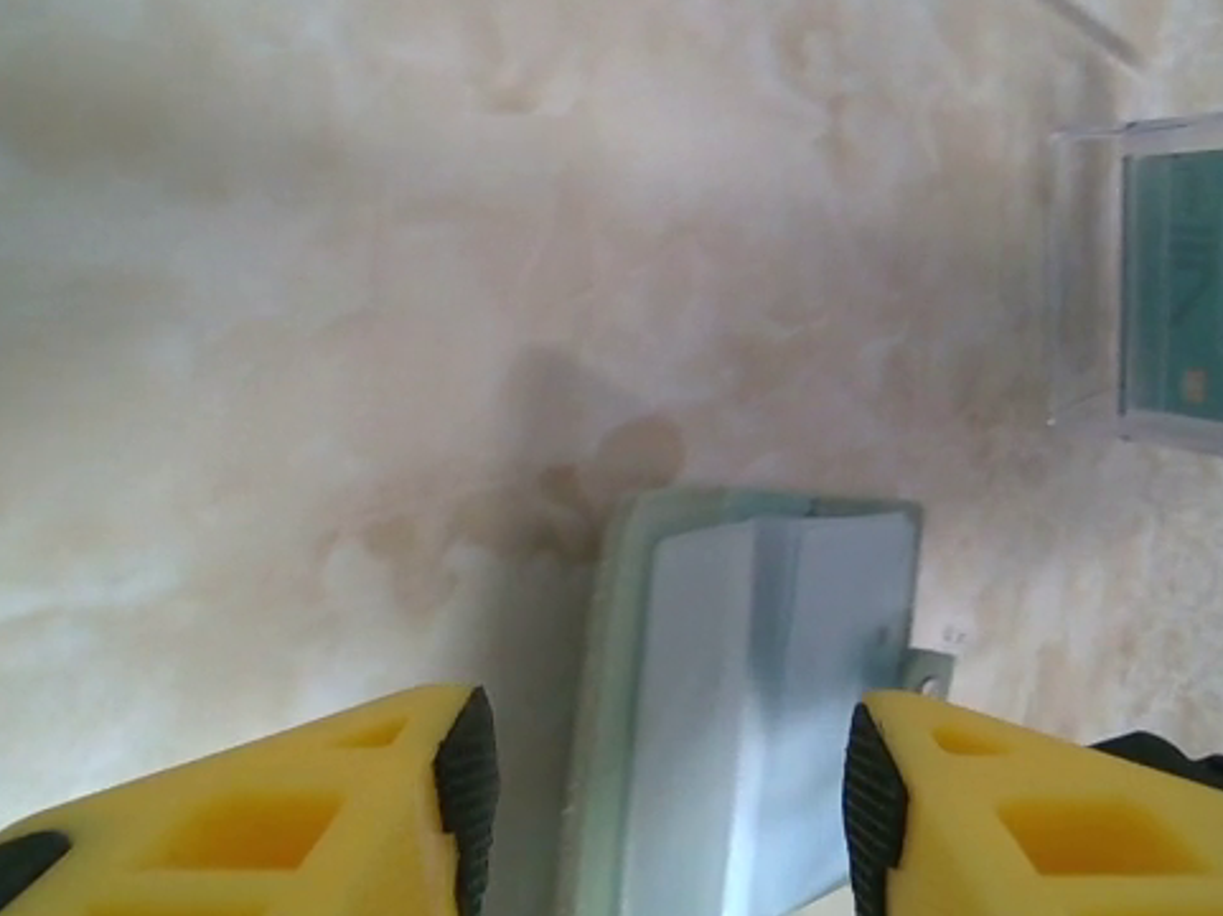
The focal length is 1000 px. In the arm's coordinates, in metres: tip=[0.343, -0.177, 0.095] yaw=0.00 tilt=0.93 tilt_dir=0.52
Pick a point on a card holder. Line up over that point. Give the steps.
Card holder: at (756, 667)
Going straight down, the gripper lands at: (260, 586)
Gap right in the picture ≈ 0.103 m
Gap up in the picture ≈ -0.034 m
Picture right, in the arm's axes = (cos(yaw), sin(yaw)) = (cos(0.00), sin(0.00)) = (1.000, 0.000)
Picture up, in the arm's axes = (-sin(yaw), cos(yaw)) = (0.000, 1.000)
Move = gap right × picture right + gap up × picture up = 0.103 × (1.000, 0.000) + (-0.034) × (0.000, 1.000) = (0.103, -0.034) m
Target = tip + move = (0.343, -0.177) + (0.103, -0.034) = (0.446, -0.211) m
Length of the move = √(0.103² + (-0.034)²) = 0.108 m
Lined up already (within 0.02 m)? 0.108 ≥ 0.02, so no
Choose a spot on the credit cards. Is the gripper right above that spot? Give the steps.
Credit cards: at (1201, 273)
Going straight down, the gripper lands at: (260, 586)
Gap right in the picture ≈ 0.295 m
Gap up in the picture ≈ 0.057 m
Picture right, in the arm's axes = (cos(yaw), sin(yaw)) = (cos(0.00), sin(0.00)) = (1.000, 0.000)
Picture up, in the arm's axes = (-sin(yaw), cos(yaw)) = (0.000, 1.000)
Move = gap right × picture right + gap up × picture up = 0.295 × (1.000, 0.000) + 0.057 × (0.000, 1.000) = (0.295, 0.057) m
Target = tip + move = (0.343, -0.177) + (0.295, 0.057) = (0.638, -0.120) m
Length of the move = √(0.295² + 0.057²) = 0.300 m
Lined up (within 0.02 m)? 0.300 ≥ 0.02, so no
